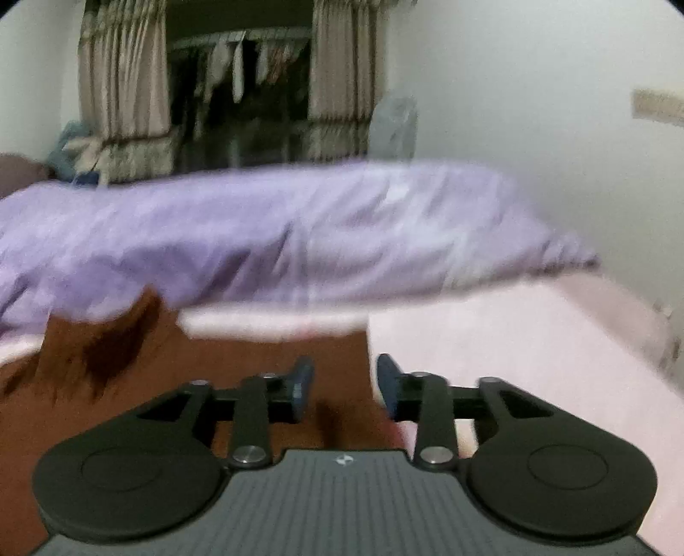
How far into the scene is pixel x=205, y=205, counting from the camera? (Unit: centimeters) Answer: About 50.6cm.
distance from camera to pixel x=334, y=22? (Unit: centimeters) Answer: About 176.5cm.
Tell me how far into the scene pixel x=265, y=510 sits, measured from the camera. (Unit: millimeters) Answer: About 43mm.
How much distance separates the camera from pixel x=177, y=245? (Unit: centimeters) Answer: About 36.2cm.
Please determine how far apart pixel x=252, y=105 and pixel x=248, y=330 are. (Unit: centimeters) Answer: About 289.3cm.
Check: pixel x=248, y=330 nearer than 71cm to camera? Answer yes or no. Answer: Yes.
